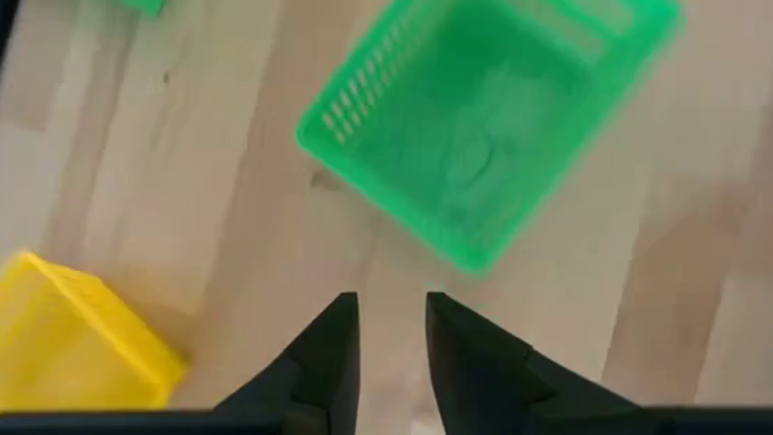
**Question:** depth of the green basket seen at (x=465, y=100)
**Answer:** approx. 26.7 centimetres

**Question:** What lateral correction lines the TCP up with the green basket seen at (x=465, y=100)?
**Answer:** right: 6.3 centimetres

**Question:** How far left/right, up/down and in/out from the fingertips is the yellow basket seen at (x=51, y=348)?
**Answer:** left: 19.9 centimetres; down: 11.0 centimetres; forward: 14.9 centimetres

